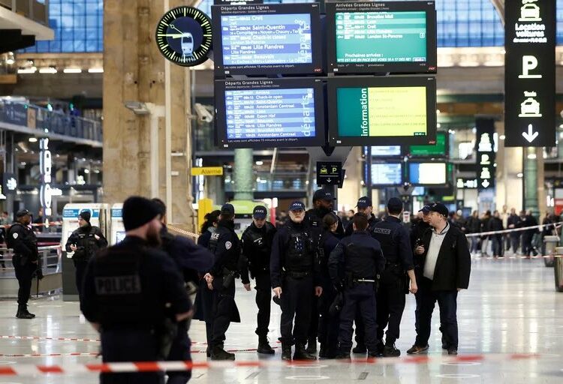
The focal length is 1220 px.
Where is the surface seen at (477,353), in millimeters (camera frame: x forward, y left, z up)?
(13336, -2139, -1770)

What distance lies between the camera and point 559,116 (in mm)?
68875

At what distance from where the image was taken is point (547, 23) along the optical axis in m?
23.1

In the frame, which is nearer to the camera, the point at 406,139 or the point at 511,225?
the point at 406,139

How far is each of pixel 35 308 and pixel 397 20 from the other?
923 centimetres

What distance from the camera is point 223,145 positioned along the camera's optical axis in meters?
16.1

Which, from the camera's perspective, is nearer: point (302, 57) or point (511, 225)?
point (302, 57)

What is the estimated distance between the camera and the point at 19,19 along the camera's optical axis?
23.1m

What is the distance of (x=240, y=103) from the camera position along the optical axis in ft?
52.3

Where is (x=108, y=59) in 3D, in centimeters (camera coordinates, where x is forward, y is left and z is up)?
(2356, 334, 256)

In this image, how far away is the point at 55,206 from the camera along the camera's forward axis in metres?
45.9

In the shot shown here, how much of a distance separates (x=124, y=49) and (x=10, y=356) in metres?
10.9

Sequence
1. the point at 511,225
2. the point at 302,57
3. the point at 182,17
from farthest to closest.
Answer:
the point at 511,225 > the point at 182,17 > the point at 302,57

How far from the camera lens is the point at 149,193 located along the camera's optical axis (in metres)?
23.3

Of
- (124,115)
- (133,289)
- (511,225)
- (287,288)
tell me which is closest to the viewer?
(133,289)

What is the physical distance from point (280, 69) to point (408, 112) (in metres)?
1.77

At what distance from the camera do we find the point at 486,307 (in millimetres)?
20078

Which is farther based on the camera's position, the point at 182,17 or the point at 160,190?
the point at 160,190

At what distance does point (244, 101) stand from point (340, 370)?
4.84m

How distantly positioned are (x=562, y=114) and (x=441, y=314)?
1056 inches

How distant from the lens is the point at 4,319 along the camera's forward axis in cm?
1934

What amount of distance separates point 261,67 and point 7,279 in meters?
11.5

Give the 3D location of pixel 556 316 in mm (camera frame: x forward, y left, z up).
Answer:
(18062, -4077, -1841)
